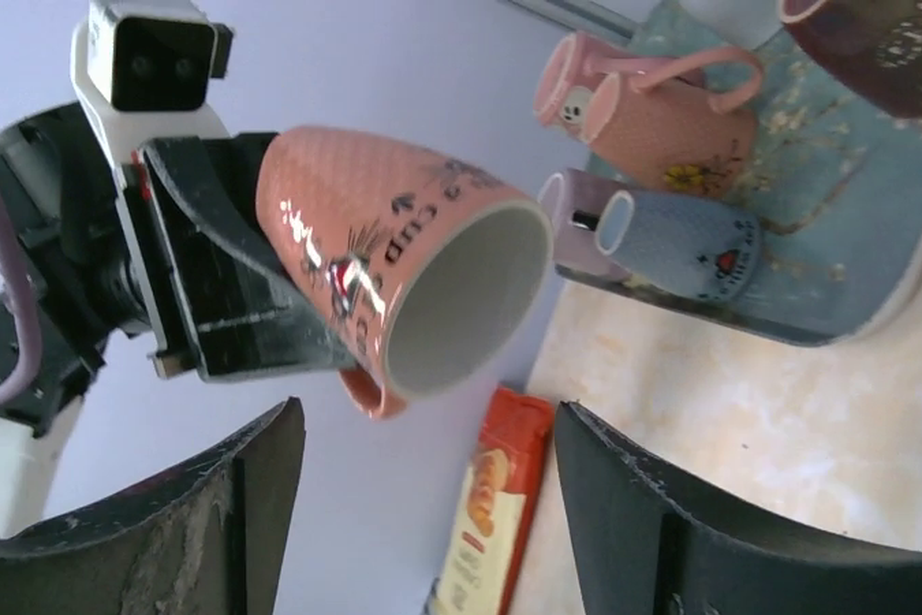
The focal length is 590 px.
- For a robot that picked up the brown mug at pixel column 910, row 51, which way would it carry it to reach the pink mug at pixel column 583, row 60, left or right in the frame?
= left
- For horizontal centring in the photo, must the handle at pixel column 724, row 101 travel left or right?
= left
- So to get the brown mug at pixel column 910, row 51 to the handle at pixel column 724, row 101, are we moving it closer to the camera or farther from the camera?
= farther
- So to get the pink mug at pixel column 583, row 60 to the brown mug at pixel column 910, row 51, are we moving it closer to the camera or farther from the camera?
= closer
